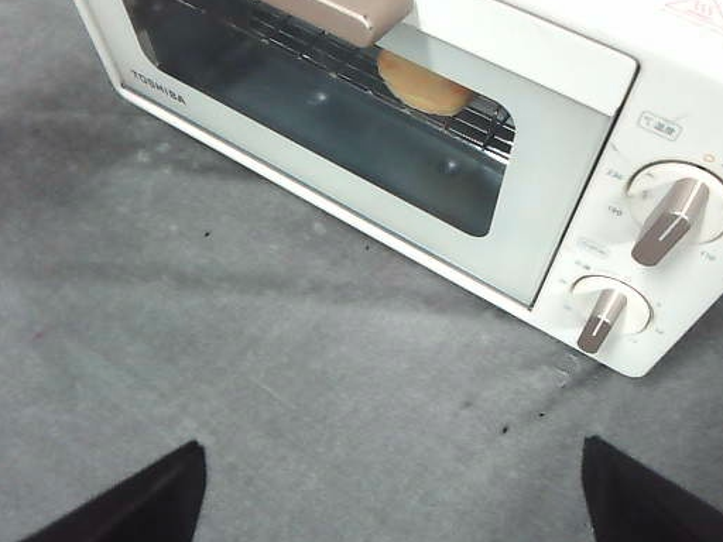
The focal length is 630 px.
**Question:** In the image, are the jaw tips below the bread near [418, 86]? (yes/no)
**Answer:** Yes.

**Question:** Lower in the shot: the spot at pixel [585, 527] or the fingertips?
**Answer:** In the shot, the spot at pixel [585, 527] appears lower than the fingertips.

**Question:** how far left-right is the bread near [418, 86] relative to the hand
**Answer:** With respect to the gripper tips, the lateral displacement of the bread near [418, 86] is 1.1 cm to the right.

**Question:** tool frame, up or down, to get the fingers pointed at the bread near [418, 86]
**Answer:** In the end effector's frame, pointing straight at the bread near [418, 86] requires the gripper to move up.

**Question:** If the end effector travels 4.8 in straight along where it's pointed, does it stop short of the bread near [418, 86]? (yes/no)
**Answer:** Yes.

